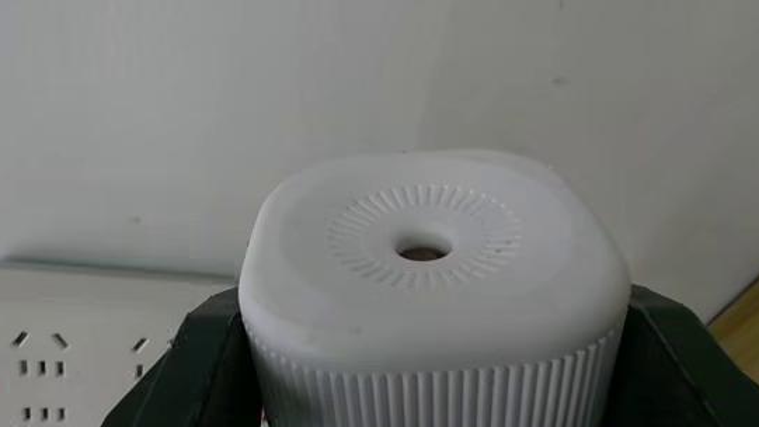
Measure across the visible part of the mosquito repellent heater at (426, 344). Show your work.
True size ≈ 5.0 cm
Edge pixels: (252, 353), (619, 336)
Size in the image = sqrt((619 - 252)^2 + (353 - 336)^2) = 367 px
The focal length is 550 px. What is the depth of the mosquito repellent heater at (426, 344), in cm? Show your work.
Depth = focal length * true size / size in the image = 550 * 5.0 / 367 = 7.5 cm
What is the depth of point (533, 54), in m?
0.200
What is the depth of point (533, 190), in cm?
9.4
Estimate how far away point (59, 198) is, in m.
0.200
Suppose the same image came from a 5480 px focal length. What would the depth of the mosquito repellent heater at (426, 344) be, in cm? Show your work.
Depth = focal length * true size / size in the image = 5480 * 5.0 / 367 = 74.7 cm
